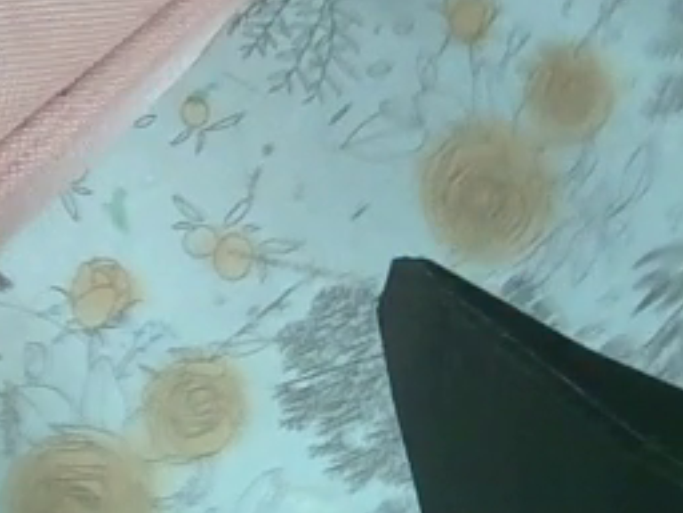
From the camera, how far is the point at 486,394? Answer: 0.120 m
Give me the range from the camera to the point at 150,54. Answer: 0.225 m
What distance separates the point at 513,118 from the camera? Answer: 0.356 m
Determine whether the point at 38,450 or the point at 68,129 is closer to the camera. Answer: the point at 68,129
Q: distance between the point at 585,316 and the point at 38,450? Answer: 0.161 m
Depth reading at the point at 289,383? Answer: 0.325 m
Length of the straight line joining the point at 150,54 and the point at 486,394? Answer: 0.128 m
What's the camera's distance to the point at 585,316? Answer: 0.357 m
